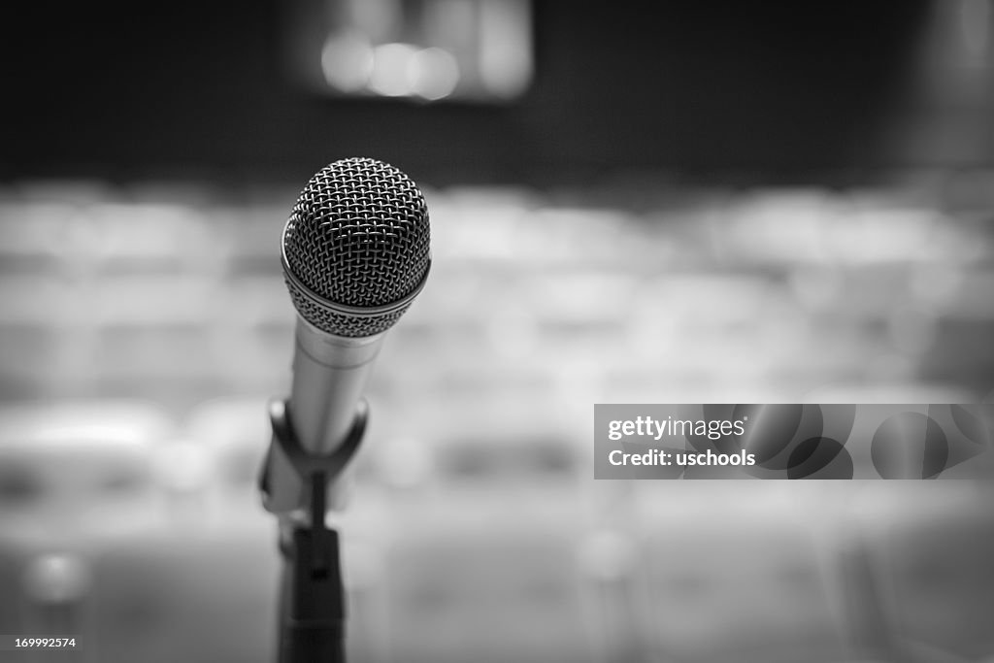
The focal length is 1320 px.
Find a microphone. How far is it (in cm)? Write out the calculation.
Position in the image: (342, 301)
Edges: (288, 513), (378, 161)
Size in the image = sqrt((378 - 288)^2 + (513 - 161)^2) = 363 px
Actual size: about 12.5 cm
Depth = focal length * actual size / size in the image = 1320 * 12.5 / 363 = 45.5 cm
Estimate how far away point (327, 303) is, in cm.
44.6
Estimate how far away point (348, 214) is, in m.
0.448
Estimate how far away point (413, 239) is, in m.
0.452
